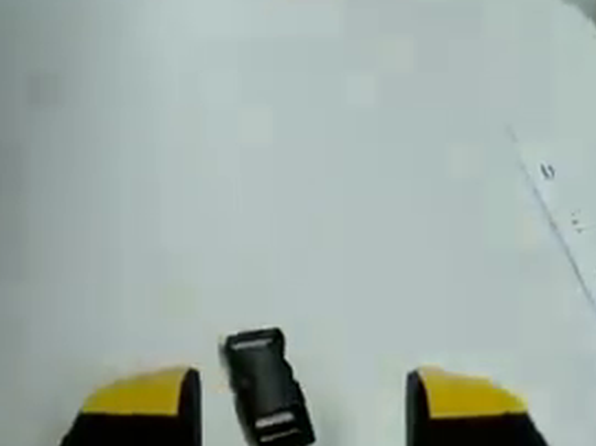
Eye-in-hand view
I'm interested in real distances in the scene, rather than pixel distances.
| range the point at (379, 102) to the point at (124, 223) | 15.6 centimeters |
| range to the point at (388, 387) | 15.3 centimeters |
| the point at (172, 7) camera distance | 23.2 centimeters |
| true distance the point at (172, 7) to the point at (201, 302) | 17.2 centimeters |
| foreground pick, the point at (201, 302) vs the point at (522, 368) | The point at (201, 302) |
